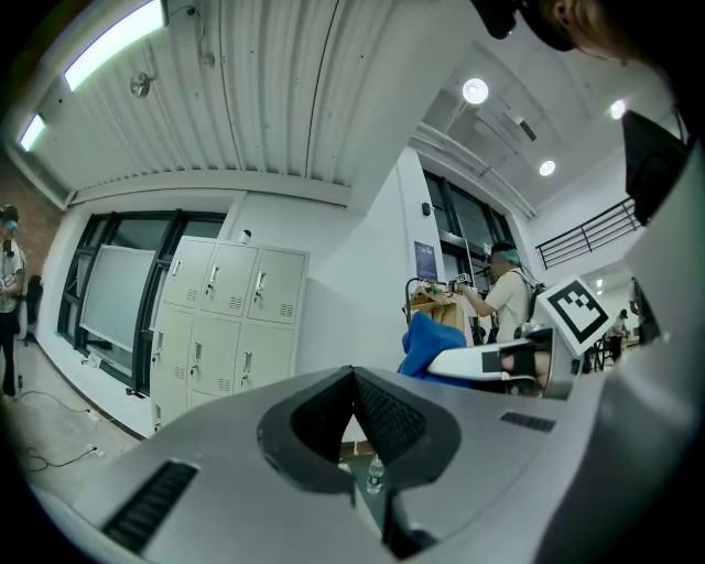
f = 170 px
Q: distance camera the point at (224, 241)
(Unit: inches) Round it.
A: It's roughly 35 inches from the lens.
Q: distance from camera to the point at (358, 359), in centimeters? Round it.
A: It's about 133 centimeters away.
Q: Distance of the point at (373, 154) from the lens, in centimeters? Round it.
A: Its depth is about 111 centimeters.
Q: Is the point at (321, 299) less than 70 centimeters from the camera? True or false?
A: false
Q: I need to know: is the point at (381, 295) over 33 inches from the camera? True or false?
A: true
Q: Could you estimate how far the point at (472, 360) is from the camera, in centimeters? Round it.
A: Approximately 12 centimeters.
